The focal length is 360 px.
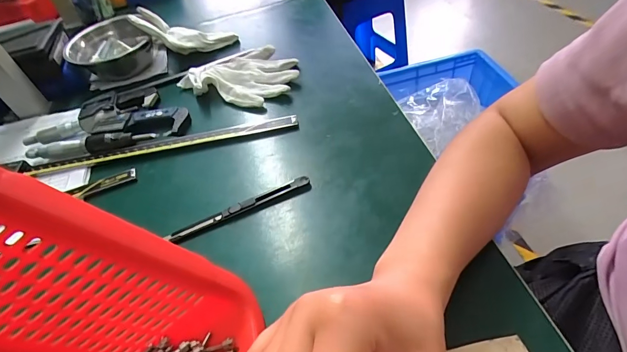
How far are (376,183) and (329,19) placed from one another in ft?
0.996

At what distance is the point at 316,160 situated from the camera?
368mm

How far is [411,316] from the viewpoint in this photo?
0.172 meters

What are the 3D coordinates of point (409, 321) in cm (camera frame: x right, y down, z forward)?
(4.5, 6.9, 16.8)

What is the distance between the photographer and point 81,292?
0.195 m

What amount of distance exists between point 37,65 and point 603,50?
578 mm

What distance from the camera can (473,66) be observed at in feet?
2.681

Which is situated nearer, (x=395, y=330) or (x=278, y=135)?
(x=395, y=330)

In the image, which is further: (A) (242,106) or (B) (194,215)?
(A) (242,106)

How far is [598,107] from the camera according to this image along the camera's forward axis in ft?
0.737

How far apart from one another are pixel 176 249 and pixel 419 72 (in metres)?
0.728

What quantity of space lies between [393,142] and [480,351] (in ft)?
0.670

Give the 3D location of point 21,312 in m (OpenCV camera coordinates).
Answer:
(-0.153, 0.071, 0.187)

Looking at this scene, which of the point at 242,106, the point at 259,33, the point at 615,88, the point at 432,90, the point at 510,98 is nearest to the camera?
the point at 615,88

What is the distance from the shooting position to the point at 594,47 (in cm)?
22.1

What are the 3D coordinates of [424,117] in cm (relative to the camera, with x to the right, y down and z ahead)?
(23.2, -12.2, 74.7)

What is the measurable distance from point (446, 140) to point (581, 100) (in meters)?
0.514

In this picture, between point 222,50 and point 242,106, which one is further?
point 222,50

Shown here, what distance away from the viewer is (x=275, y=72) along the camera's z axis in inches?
17.99

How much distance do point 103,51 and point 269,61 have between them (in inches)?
9.37

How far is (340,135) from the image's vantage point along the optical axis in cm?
38.6

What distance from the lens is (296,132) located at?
395mm

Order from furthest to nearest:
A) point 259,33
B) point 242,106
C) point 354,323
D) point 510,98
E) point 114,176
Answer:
point 259,33, point 242,106, point 114,176, point 510,98, point 354,323
